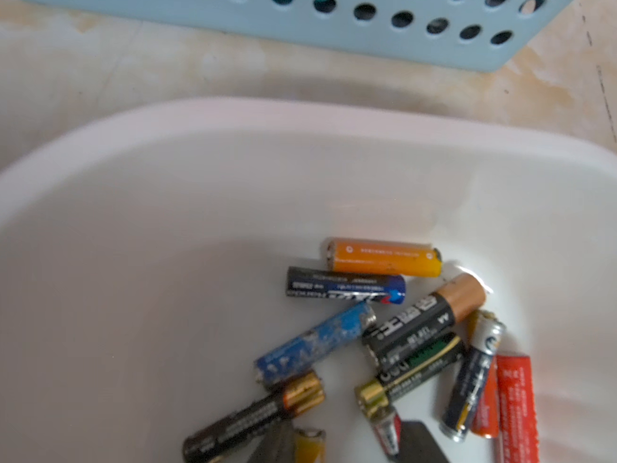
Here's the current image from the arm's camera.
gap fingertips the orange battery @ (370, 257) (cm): 5.6
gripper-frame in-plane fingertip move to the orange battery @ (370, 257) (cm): 0.9 to the right, 3.5 up
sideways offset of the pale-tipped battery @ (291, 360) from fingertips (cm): 1.8 to the left
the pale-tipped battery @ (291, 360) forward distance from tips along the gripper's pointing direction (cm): 1.9
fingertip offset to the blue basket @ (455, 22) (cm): 4.3 to the right, 10.9 up, 8.7 forward
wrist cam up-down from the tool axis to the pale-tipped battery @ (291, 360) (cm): 1.2 up
